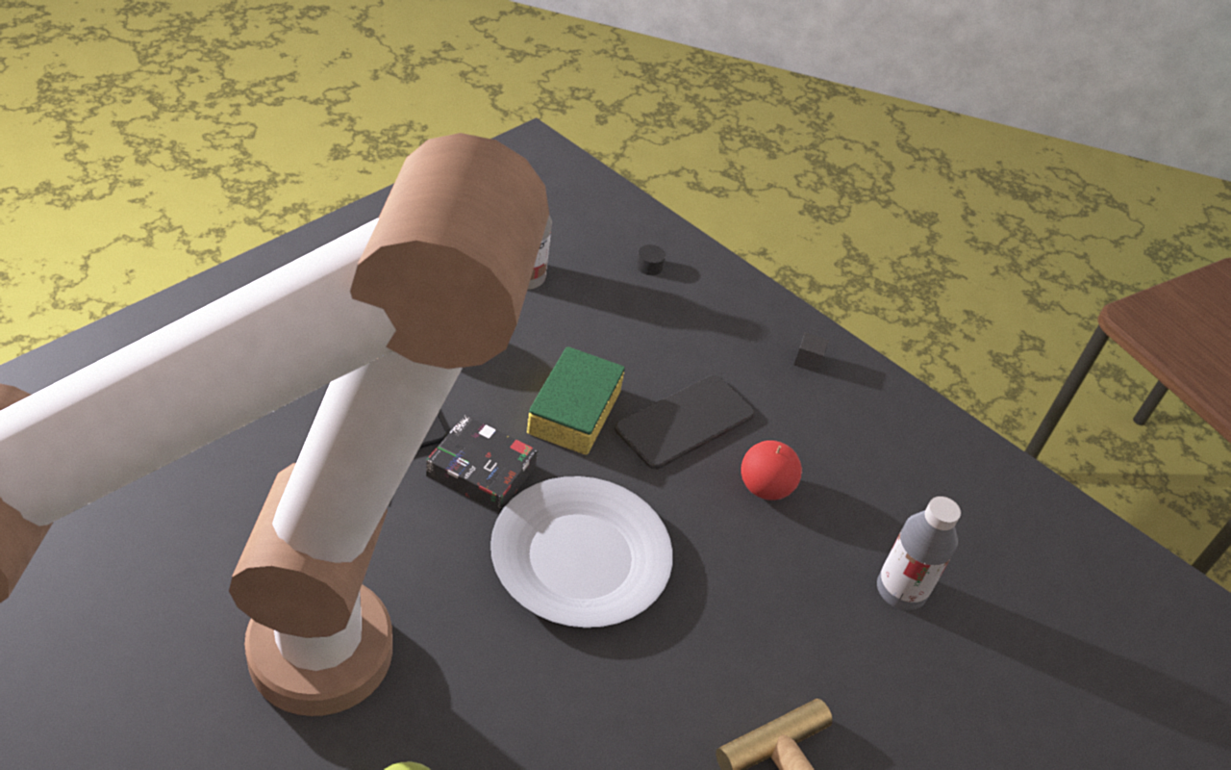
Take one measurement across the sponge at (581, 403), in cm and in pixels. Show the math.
Real size ≈ 7.8 cm
Edge pixels: (545, 384), (607, 416)
Apparent size = √((607 - 545)² + (416 - 384)²) = 70 px
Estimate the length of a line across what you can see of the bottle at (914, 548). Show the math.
Real size ≈ 5.1 cm
Edge pixels: (896, 540), (945, 564)
Apparent size = √((945 - 896)² + (564 - 540)²) = 55 px
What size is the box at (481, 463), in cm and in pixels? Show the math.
Real size ≈ 9.5 cm
Edge pixels: (441, 443), (521, 483)
Apparent size = √((521 - 441)² + (483 - 443)²) = 89 px
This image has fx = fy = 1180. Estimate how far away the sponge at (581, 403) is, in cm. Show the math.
Distance from the camera = focal length × real size / apparent size = 1180 × 7.8 / 70 = 131.5 cm
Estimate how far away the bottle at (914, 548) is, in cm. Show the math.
Distance from the camera = focal length × real size / apparent size = 1180 × 5.1 / 55 = 109.4 cm
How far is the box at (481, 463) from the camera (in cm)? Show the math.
Distance from the camera = focal length × real size / apparent size = 1180 × 9.5 / 89 = 126.0 cm
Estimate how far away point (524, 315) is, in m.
1.414
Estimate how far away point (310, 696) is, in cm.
100.7
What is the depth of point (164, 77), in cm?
301.8
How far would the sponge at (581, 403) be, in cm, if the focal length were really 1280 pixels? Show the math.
Distance from the camera = focal length × real size / apparent size = 1280 × 7.8 / 70 = 142.6 cm
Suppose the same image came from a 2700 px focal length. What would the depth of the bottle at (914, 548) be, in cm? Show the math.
Distance from the camera = focal length × real size / apparent size = 2700 × 5.1 / 55 = 250.4 cm
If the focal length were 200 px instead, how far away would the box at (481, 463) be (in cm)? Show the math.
Distance from the camera = focal length × real size / apparent size = 200 × 9.5 / 89 = 21.3 cm
